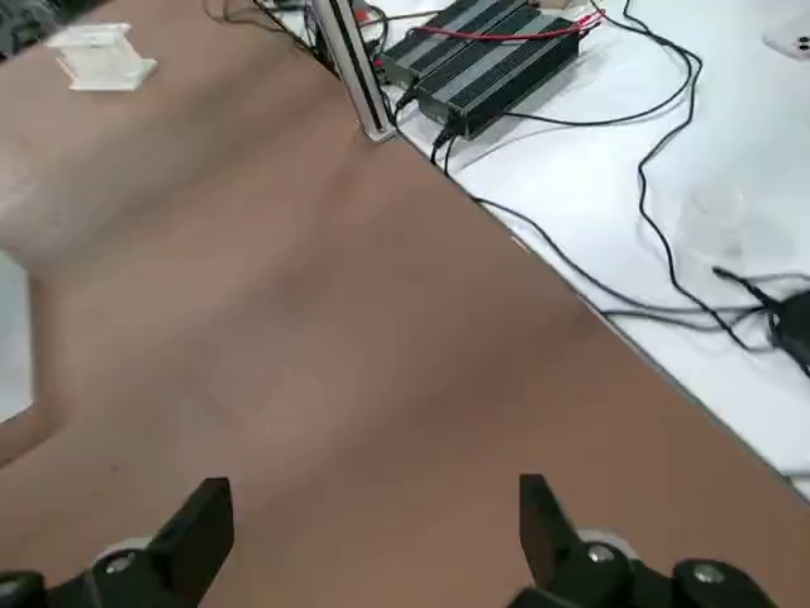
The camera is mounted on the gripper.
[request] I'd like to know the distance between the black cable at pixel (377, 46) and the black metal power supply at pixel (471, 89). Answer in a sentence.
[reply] I get 32.7 centimetres.
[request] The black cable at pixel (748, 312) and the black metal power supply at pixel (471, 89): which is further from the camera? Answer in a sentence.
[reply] That would be the black metal power supply.
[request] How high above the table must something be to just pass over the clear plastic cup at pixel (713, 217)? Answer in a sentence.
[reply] It reaches 5.9 centimetres.
